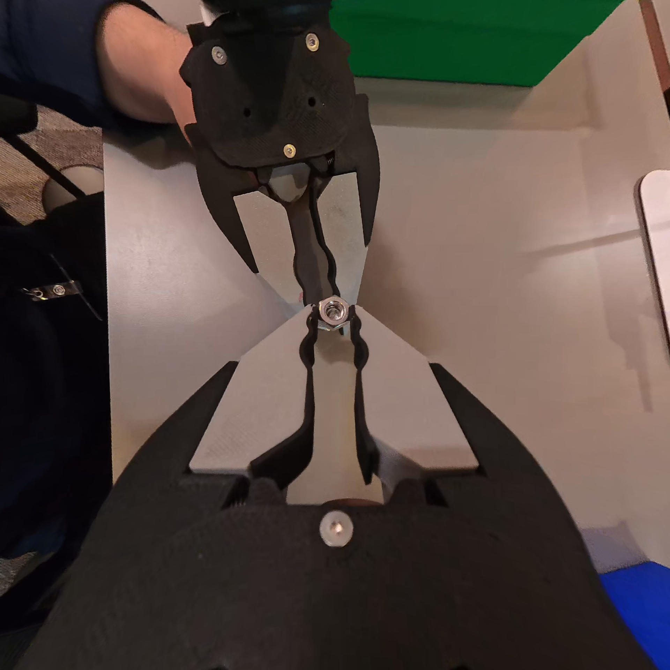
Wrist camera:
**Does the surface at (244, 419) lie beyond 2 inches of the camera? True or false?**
true

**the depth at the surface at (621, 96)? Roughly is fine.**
around 12 inches

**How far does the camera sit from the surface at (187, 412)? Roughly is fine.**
around 3 inches

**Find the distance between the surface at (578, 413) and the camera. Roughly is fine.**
around 10 inches

